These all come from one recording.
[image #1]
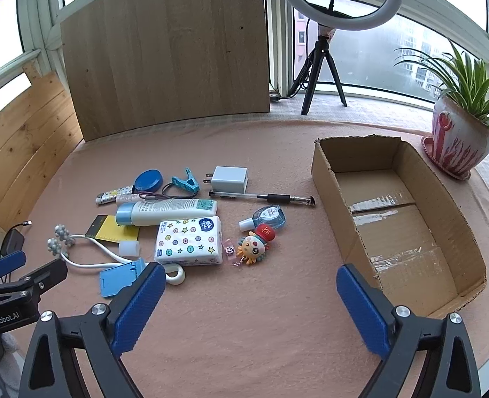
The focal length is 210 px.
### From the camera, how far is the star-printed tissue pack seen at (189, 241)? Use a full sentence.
Relative to the camera, the star-printed tissue pack seen at (189, 241) sits at a depth of 23.9 centimeters.

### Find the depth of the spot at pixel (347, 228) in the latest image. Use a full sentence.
In camera coordinates, the spot at pixel (347, 228) in the latest image has a depth of 19.4 centimeters.

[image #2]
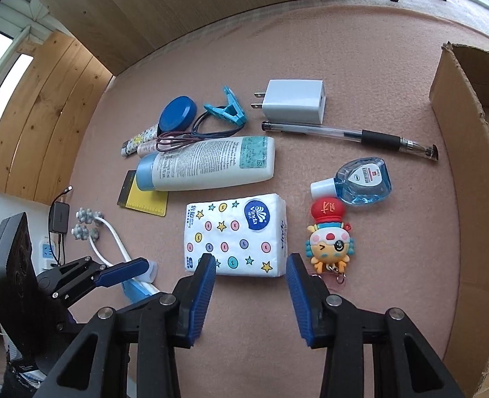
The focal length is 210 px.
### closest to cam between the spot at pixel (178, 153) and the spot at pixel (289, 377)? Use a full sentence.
From the camera's viewpoint, the closer of the spot at pixel (178, 153) and the spot at pixel (289, 377) is the spot at pixel (289, 377).

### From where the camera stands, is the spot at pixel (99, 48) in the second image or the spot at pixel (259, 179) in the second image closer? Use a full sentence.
Measured from the camera, the closer of the spot at pixel (99, 48) in the second image and the spot at pixel (259, 179) in the second image is the spot at pixel (259, 179) in the second image.

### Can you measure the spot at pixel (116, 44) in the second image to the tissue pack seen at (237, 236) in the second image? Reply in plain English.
Straight-line distance, the spot at pixel (116, 44) in the second image to the tissue pack seen at (237, 236) in the second image: 47.4 centimeters.

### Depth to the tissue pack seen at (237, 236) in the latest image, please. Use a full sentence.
The z-distance from the camera to the tissue pack seen at (237, 236) in the latest image is 13.1 centimeters.

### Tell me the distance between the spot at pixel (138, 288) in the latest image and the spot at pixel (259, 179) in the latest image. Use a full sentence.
The Euclidean distance from the spot at pixel (138, 288) in the latest image to the spot at pixel (259, 179) in the latest image measures 15.3 centimeters.

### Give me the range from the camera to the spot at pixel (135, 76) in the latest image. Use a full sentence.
The distance from the camera to the spot at pixel (135, 76) in the latest image comes out to 33.3 centimeters.

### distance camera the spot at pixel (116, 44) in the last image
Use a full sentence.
The camera is separated from the spot at pixel (116, 44) in the last image by 30.4 centimeters.

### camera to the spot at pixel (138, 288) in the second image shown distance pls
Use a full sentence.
The spot at pixel (138, 288) in the second image shown appears at a camera distance of 17.5 centimeters.

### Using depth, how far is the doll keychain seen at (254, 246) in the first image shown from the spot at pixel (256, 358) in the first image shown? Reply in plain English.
Straight-line distance, the doll keychain seen at (254, 246) in the first image shown to the spot at pixel (256, 358) in the first image shown: 12.3 centimeters.

